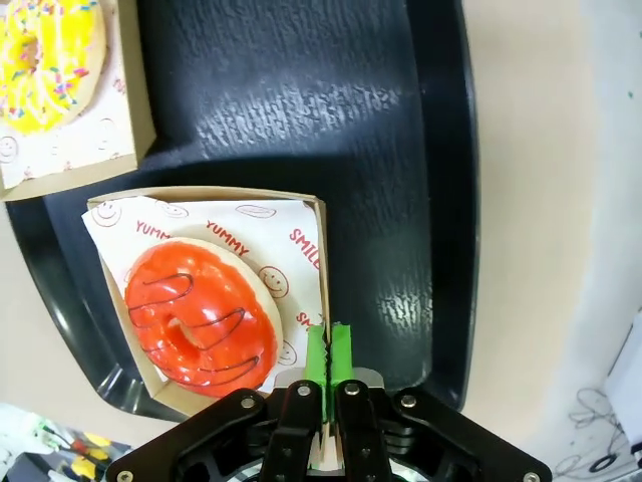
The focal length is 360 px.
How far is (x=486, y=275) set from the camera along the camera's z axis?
19.3cm

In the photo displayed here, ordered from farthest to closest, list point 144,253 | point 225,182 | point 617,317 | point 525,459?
point 617,317
point 225,182
point 144,253
point 525,459

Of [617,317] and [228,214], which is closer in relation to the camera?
[228,214]

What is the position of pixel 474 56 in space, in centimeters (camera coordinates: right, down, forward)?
(7.0, -9.0, 14.4)

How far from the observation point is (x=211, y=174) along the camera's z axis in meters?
0.180

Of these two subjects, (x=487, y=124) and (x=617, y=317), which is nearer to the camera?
(x=487, y=124)

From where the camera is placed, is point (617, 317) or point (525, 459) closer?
point (525, 459)

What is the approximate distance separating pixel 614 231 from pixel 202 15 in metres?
0.257

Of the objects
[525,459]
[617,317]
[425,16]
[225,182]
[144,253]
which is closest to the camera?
[525,459]

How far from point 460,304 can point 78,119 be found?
0.232 metres

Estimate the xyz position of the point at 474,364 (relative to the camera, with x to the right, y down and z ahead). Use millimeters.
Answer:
(100, 77, 223)

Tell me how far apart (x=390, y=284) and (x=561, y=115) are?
0.429 feet

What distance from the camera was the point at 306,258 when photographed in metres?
0.149

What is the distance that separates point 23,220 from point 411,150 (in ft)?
0.825

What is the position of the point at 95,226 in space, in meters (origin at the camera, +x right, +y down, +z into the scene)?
(-0.119, -0.012, 0.163)

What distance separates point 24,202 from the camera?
0.187 meters

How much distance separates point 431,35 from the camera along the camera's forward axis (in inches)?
5.22

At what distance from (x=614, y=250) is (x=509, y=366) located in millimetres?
106

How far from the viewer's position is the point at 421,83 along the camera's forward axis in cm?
15.0

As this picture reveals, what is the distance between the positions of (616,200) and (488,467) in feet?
0.593

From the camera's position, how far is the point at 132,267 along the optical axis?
15.8cm

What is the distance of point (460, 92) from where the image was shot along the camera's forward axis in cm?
13.1

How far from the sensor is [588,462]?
1562 mm
